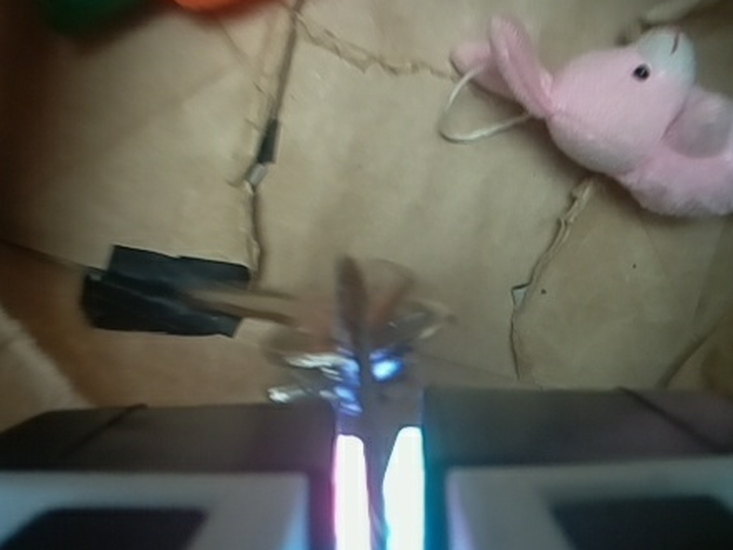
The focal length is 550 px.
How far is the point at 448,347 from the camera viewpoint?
19.3 centimetres

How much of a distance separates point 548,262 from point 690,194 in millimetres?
52

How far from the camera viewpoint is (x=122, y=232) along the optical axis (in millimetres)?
180

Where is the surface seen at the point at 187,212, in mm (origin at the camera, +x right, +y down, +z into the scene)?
(-59, -20, 178)

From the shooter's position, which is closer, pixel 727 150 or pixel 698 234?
pixel 727 150

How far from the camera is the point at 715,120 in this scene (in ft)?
0.428

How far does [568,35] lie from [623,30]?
0.018 m

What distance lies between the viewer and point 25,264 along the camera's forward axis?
0.593 ft

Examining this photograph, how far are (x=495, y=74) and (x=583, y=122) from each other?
39mm

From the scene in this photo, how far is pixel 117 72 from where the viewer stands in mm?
168

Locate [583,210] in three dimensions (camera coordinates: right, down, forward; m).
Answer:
(0.072, -0.021, 0.181)

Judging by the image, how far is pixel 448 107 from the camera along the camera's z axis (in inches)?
6.89

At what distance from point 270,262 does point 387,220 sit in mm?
42

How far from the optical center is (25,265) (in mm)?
181

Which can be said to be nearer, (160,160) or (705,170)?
(705,170)

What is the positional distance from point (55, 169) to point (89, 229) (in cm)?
2.2

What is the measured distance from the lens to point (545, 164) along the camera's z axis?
0.587 feet

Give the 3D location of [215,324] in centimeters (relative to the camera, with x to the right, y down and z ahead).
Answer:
(-5.2, 1.7, 18.8)

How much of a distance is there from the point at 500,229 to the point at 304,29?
0.091m

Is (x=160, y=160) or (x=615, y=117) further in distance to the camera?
(x=160, y=160)

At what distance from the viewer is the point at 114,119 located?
0.563 ft
